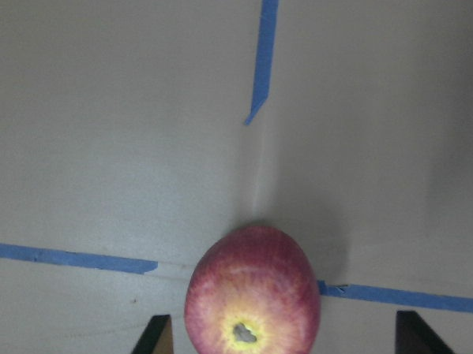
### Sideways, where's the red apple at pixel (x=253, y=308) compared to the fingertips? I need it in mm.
Left: 12 millimeters.

